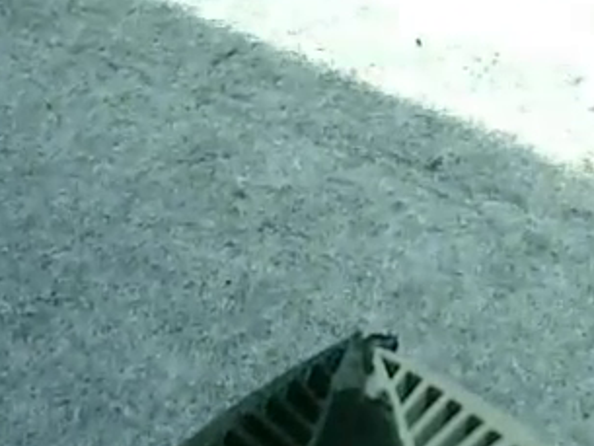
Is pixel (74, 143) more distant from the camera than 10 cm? Yep
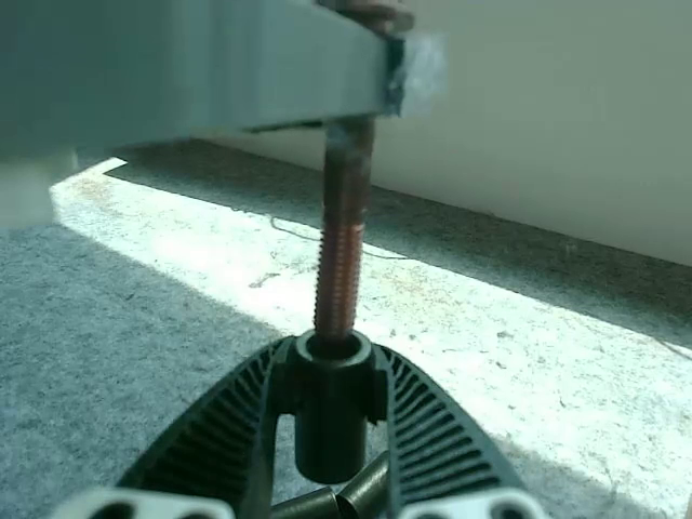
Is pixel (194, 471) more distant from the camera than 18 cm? Nope
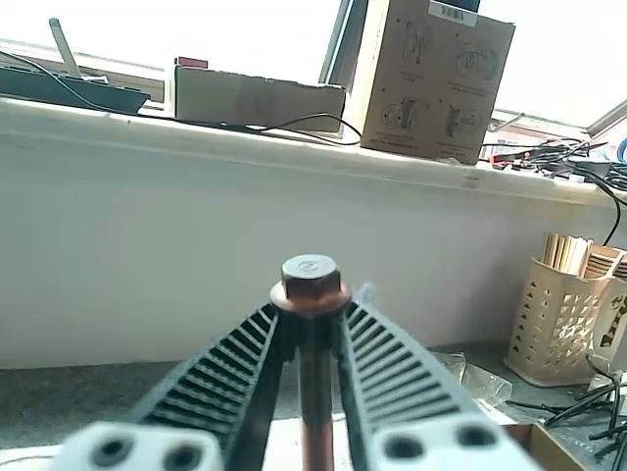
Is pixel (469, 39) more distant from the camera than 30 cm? Yep
